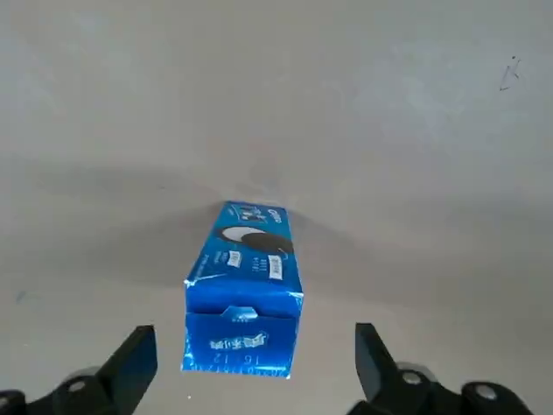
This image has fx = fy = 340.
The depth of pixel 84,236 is 13.5 in.
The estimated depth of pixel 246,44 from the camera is 12.1 in.
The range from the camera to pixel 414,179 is 13.2 in.
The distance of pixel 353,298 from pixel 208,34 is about 11.7 in.
